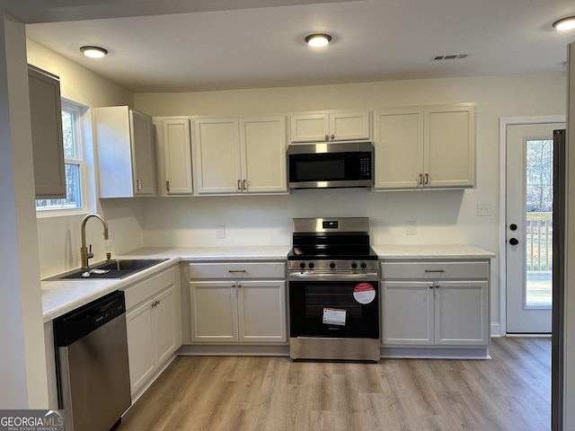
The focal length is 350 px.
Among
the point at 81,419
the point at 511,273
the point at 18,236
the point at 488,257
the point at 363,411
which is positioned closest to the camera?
the point at 18,236

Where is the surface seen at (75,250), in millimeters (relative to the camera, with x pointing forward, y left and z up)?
(2645, 1589, -259)

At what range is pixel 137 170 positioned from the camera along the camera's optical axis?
9.89ft

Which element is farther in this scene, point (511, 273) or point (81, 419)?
point (511, 273)

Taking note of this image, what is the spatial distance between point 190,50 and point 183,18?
49 cm

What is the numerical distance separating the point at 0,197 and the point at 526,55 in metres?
3.58

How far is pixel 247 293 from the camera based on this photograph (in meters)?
3.05

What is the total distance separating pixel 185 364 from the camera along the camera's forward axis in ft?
9.95

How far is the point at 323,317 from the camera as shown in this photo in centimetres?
295

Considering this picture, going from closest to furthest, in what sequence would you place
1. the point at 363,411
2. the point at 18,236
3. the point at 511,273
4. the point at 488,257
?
the point at 18,236 < the point at 363,411 < the point at 488,257 < the point at 511,273

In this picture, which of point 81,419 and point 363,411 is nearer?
point 81,419

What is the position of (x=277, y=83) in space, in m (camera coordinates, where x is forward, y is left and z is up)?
(3.36, 0.10, 1.26)

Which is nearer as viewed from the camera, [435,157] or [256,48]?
[256,48]

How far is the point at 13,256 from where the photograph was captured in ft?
4.74

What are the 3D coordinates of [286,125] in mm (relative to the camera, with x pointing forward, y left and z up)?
(3223, 12, 823)

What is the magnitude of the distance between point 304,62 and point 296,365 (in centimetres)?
248

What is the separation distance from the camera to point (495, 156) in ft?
11.0

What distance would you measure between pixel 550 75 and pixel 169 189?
12.1ft

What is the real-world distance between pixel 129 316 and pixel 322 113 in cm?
225

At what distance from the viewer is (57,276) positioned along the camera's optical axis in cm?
240

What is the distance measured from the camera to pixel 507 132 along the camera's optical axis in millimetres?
3322

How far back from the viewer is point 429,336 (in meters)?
2.94

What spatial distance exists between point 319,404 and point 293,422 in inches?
9.9
